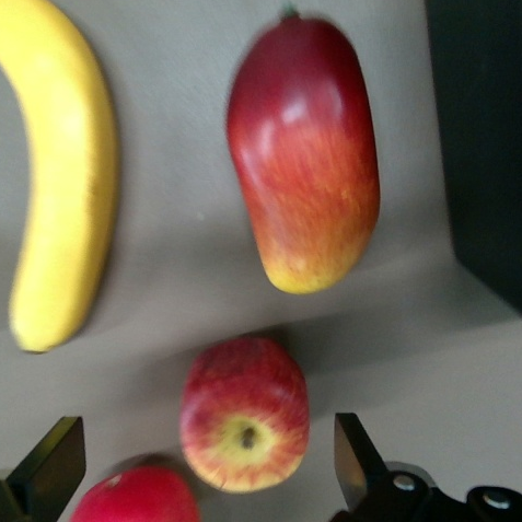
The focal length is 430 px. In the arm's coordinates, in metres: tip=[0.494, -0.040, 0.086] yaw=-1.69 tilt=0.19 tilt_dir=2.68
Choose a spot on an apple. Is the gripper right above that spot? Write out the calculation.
Apple: pixel (244, 428)
Spot straight below the gripper: (222, 372)
Error right in the image ≈ 0.010 m
Error up in the image ≈ -0.024 m
Image right, in the arm's axes = (cos(yaw), sin(yaw)) = (cos(-1.69), sin(-1.69)) = (-0.119, -0.993)
Image up, in the arm's axes = (-sin(yaw), cos(yaw)) = (0.993, -0.119)
Move = error right × image right + error up × image up = 0.010 × (-0.119, -0.993) + (-0.024) × (0.993, -0.119) = (-0.025, -0.007) m
New position = tip + move = (0.494, -0.040) + (-0.025, -0.007) = (0.469, -0.047) m
Distance to move = √((-0.025)² + (-0.007)²) = 0.026 m
Lined up (within 0.02 m)? 0.026 ≥ 0.02, so no
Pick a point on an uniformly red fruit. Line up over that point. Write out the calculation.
Uniformly red fruit: pixel (138, 498)
Spot straight below the gripper: (222, 372)
Error right in the image ≈ -0.050 m
Error up in the image ≈ -0.084 m
Image right, in the arm's axes = (cos(yaw), sin(yaw)) = (cos(-1.69), sin(-1.69)) = (-0.119, -0.993)
Image up, in the arm's axes = (-sin(yaw), cos(yaw)) = (0.993, -0.119)
Move = error right × image right + error up × image up = -0.050 × (-0.119, -0.993) + (-0.084) × (0.993, -0.119) = (-0.077, 0.060) m
New position = tip + move = (0.494, -0.040) + (-0.077, 0.060) = (0.417, 0.020) m
Distance to move = √((-0.077)² + 0.060²) = 0.098 m
Lined up before the move (within 0.02 m)? 0.098 ≥ 0.02, so no
